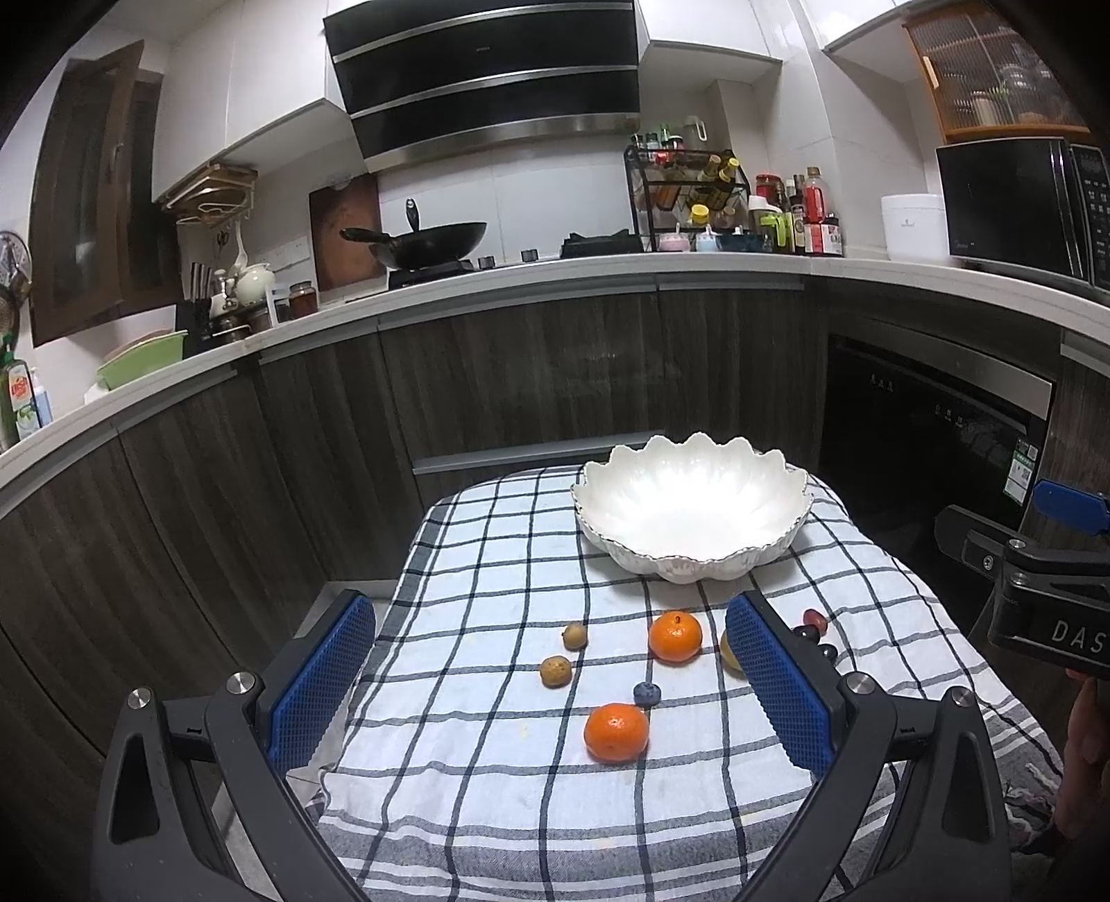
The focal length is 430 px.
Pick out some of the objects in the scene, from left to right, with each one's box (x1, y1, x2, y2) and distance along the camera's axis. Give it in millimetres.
- wooden cutting board: [309, 173, 385, 292]; 1223 mm
- black wok: [340, 198, 487, 271]; 935 mm
- small brown longan: [539, 656, 572, 688]; 322 mm
- white scalloped bowl: [572, 433, 812, 584]; 542 mm
- black spice rack: [624, 144, 751, 250]; 979 mm
- blueberry: [633, 682, 662, 709]; 291 mm

